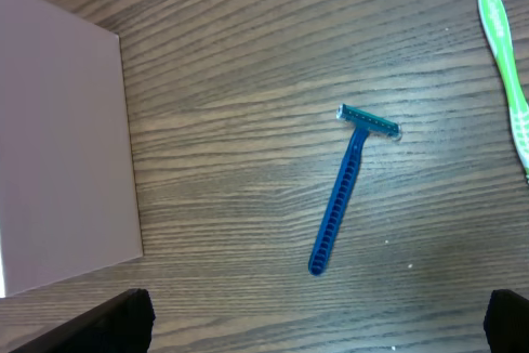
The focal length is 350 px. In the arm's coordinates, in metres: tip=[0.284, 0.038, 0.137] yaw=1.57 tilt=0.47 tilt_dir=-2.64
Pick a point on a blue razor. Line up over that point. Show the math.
Blue razor: pixel (345, 194)
Where the gripper would land: (367, 229)
Gap right in the image ≈ -0.015 m
Gap up in the image ≈ 0.024 m
Image right, in the arm's axes = (cos(yaw), sin(yaw)) = (cos(1.57), sin(1.57)) = (0.001, 1.000)
Image up, in the arm's axes = (-sin(yaw), cos(yaw)) = (-1.000, 0.001)
Move = gap right × image right + gap up × image up = -0.015 × (0.001, 1.000) + 0.024 × (-1.000, 0.001) = (-0.024, -0.015) m
Goal = tip + move = (0.284, 0.038) + (-0.024, -0.015) = (0.260, 0.023) m
Length of the move = √((-0.024)² + (-0.015)²) = 0.028 m
Lined up to begin with (within 0.02 m)? 0.028 ≥ 0.02, so no
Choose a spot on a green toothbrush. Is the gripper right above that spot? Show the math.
Green toothbrush: pixel (523, 128)
Where the gripper would land: (367, 229)
Gap right in the image ≈ 0.090 m
Gap up in the image ≈ 0.065 m
Image right, in the arm's axes = (cos(yaw), sin(yaw)) = (cos(1.57), sin(1.57)) = (0.001, 1.000)
Image up, in the arm's axes = (-sin(yaw), cos(yaw)) = (-1.000, 0.001)
Move = gap right × image right + gap up × image up = 0.090 × (0.001, 1.000) + 0.065 × (-1.000, 0.001) = (-0.065, 0.090) m
Goal = tip + move = (0.284, 0.038) + (-0.065, 0.090) = (0.219, 0.128) m
Length of the move = √((-0.065)² + 0.090²) = 0.111 m
Lined up (within 0.02 m)? 0.111 ≥ 0.02, so no
